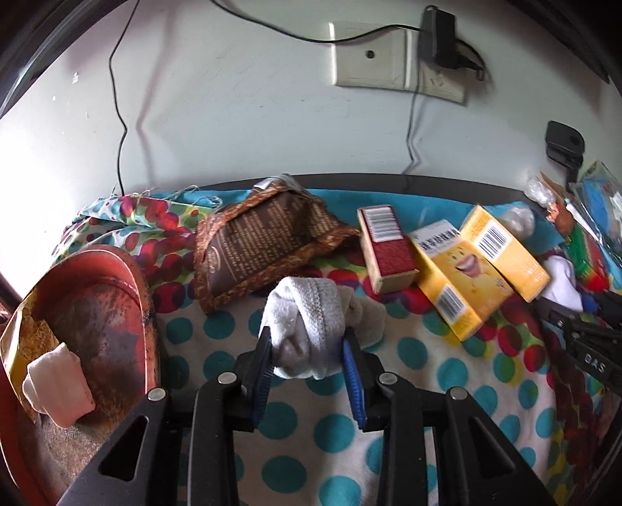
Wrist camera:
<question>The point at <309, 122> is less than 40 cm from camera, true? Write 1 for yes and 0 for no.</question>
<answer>1</answer>
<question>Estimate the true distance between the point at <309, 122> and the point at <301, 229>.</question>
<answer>16.8 cm</answer>
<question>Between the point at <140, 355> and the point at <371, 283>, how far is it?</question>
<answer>18.5 cm</answer>
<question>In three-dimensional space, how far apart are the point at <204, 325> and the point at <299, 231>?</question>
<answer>9.7 cm</answer>
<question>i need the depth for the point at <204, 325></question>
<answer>15.9 cm</answer>
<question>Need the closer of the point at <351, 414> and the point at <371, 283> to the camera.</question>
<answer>the point at <351, 414></answer>
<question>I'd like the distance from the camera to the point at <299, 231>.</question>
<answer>16.7 cm</answer>
